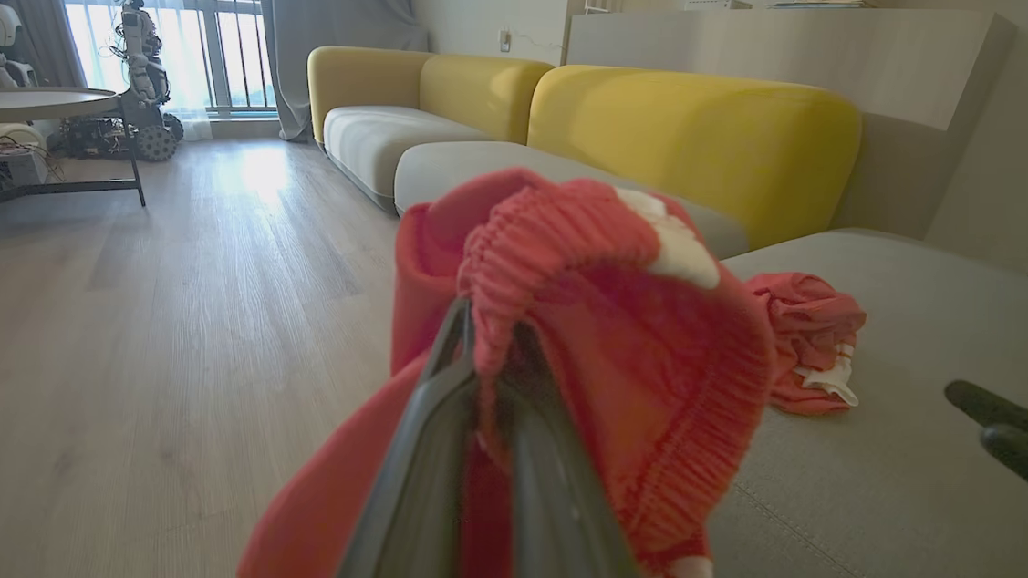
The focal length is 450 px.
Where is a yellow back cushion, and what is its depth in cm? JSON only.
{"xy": [739, 143], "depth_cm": 117.0}
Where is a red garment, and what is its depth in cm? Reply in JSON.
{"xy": [815, 314], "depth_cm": 43.4}
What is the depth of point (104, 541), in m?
0.63
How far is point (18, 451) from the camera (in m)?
0.76
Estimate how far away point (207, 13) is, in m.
3.20
